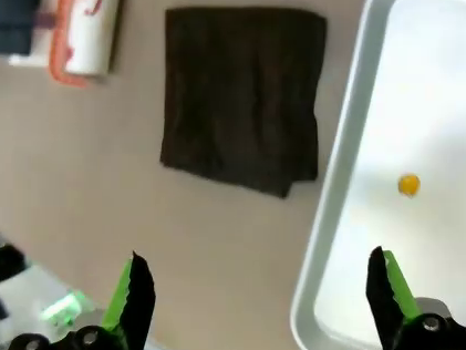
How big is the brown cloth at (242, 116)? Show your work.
Physical size ≈ 16.7 cm
Edges: (239, 184), (247, 7)
Size in the image = √((247 − 239)² + (184 − 7)²) = 177 px
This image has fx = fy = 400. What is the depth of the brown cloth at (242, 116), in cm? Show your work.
Depth = focal length × physical size ÷ size in the image = 400 × 16.7 ÷ 177 = 37.7 cm
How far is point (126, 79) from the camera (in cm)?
44.9
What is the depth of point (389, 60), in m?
0.31
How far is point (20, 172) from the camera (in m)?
0.58
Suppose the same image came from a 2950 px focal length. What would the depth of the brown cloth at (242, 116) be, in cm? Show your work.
Depth = focal length × physical size ÷ size in the image = 2950 × 16.7 ÷ 177 = 278.3 cm
